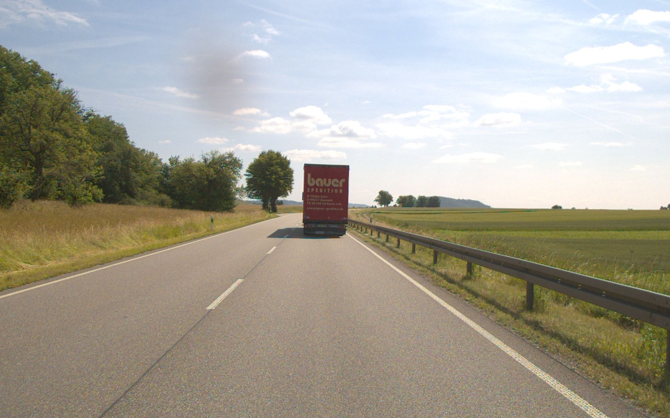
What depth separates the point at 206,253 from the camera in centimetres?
2097

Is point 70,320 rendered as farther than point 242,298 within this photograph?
No

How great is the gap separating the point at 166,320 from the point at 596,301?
5526 mm

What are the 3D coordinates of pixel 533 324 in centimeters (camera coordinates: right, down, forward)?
(269, 149, 850)

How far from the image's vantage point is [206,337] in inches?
291

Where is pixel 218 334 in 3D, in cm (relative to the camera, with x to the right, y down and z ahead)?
(-142, 146, 767)

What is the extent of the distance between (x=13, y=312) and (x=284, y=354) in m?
4.89

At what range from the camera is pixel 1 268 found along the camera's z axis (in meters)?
15.7

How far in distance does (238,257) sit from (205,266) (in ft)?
9.62

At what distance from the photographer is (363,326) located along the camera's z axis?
8422 mm

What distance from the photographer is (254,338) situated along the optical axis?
7.46 meters

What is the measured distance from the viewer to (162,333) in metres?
7.63

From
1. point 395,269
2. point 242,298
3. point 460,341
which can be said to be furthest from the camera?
point 395,269

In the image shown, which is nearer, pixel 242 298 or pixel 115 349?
pixel 115 349

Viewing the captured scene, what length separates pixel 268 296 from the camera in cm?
1107

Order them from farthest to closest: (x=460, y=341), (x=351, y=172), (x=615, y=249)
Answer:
1. (x=615, y=249)
2. (x=351, y=172)
3. (x=460, y=341)

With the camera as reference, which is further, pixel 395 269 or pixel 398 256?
pixel 398 256

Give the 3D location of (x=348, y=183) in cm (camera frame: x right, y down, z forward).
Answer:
(74, -131, 3430)

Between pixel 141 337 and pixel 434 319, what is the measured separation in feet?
13.2

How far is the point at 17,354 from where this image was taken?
657cm

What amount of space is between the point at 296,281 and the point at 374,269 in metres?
3.62

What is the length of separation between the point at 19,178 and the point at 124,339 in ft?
127

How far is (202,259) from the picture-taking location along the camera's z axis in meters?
18.7
